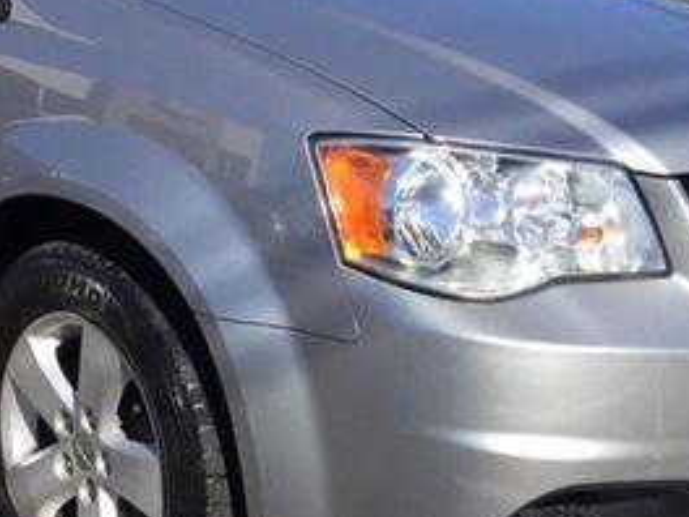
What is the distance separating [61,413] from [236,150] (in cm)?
72

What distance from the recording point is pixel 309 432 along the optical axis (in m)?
2.50

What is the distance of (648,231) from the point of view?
250 centimetres

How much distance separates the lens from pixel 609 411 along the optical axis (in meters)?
2.42

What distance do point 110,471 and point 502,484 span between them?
83 cm

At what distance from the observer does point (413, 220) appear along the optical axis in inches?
95.6

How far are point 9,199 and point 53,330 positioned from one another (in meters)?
0.26

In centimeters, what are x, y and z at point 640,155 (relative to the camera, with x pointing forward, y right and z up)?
(252, 47, 17)

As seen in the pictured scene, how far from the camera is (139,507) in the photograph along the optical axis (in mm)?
2835

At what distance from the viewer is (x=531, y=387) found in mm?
2383

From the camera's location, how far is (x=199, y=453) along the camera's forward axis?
8.70 feet

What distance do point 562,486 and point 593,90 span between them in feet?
2.23

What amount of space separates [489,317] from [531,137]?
0.31m

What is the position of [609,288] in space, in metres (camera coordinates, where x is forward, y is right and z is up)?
(2.46, 0.41, -0.05)

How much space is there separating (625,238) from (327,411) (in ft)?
1.79

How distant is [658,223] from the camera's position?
250 cm

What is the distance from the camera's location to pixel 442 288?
7.91 feet

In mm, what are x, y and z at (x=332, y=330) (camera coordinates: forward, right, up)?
(2442, -19, -113)
